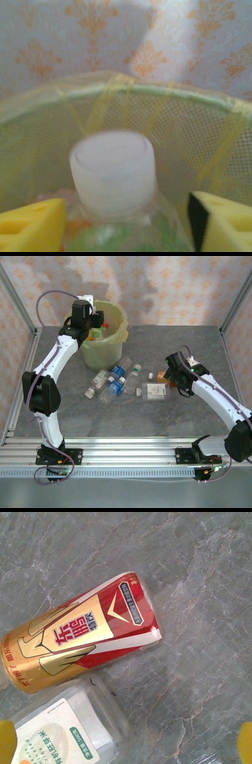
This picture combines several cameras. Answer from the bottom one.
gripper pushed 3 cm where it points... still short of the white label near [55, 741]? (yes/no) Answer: Yes.
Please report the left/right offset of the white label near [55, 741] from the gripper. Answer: Close to 6.1 cm to the left.
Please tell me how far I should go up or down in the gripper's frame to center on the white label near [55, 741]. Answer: Should be 8.3 cm down.
